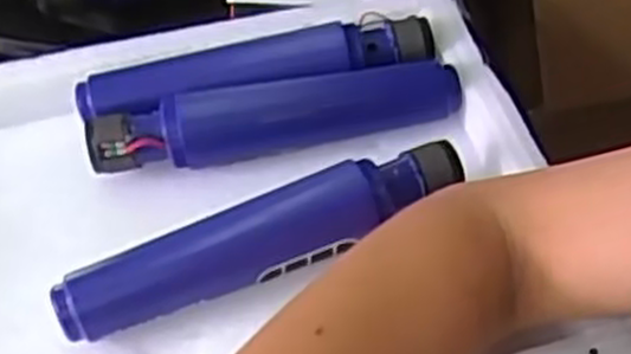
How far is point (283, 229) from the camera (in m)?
0.414
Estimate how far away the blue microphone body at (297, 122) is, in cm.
49.4
